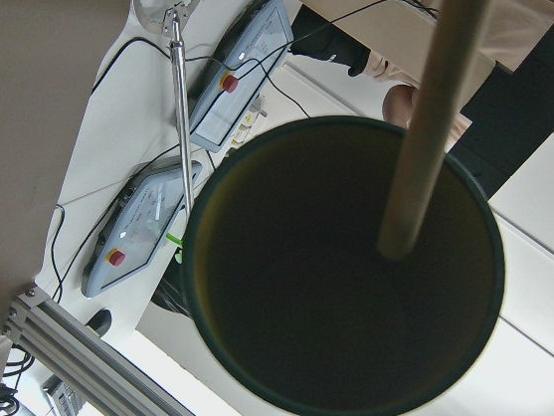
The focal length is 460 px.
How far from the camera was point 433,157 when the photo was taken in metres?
0.100

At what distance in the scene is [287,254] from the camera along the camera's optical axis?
16.8 cm

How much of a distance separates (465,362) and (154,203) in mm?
855

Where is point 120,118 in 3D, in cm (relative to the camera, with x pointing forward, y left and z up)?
(67.4, 22.3, 12.7)

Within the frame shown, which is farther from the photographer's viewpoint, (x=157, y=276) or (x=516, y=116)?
(x=157, y=276)

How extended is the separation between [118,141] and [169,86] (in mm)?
117

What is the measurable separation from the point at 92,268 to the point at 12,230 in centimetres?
46.4

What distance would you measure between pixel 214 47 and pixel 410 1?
1.219 feet

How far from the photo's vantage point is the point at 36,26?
1.022ft

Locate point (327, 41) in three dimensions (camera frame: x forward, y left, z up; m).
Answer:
(1.273, -0.139, 0.456)

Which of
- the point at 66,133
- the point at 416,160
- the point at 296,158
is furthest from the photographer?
the point at 66,133

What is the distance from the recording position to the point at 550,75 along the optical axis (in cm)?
77.7

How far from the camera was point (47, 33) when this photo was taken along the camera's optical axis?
1.058 ft

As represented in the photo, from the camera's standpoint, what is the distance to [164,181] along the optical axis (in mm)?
875

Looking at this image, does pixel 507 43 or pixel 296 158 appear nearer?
pixel 296 158

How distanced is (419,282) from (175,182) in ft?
2.749

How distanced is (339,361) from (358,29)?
2.721 feet

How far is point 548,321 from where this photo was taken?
7.307ft

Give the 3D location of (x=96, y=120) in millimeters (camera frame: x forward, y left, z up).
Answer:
(628, 240, 116)

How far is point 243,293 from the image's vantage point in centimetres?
15.7

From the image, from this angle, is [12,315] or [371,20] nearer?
[12,315]

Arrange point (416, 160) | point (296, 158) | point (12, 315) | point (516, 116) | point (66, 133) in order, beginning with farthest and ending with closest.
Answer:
point (516, 116), point (12, 315), point (66, 133), point (296, 158), point (416, 160)

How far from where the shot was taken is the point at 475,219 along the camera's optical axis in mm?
106
